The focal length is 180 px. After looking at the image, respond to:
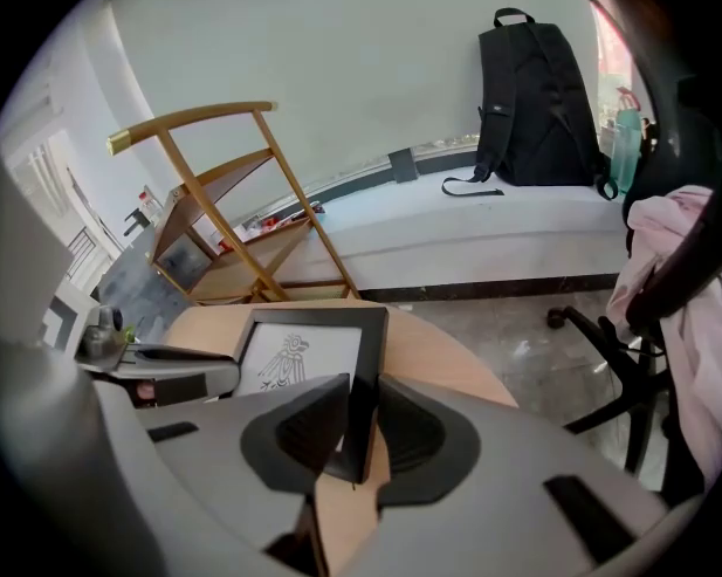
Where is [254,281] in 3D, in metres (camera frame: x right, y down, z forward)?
(-0.220, -0.015, 0.335)

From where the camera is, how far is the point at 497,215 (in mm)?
354

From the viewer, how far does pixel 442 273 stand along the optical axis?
22.11 inches

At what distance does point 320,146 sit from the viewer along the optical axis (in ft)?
1.672

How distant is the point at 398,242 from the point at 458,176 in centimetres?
31.6

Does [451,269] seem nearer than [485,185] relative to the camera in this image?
No

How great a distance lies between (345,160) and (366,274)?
0.414 metres

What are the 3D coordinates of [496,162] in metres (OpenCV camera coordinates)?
(0.334, -0.313, 0.318)

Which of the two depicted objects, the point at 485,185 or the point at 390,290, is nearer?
the point at 485,185

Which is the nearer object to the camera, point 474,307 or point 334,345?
point 334,345

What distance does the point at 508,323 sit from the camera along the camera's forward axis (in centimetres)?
52.0

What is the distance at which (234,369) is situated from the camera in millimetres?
139

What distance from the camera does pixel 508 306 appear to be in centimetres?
55.5

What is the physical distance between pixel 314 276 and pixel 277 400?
687 mm

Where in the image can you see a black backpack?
(536, 100)

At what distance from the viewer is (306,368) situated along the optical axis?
127 mm

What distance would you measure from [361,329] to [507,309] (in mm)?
692

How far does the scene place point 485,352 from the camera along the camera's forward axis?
0.502 meters
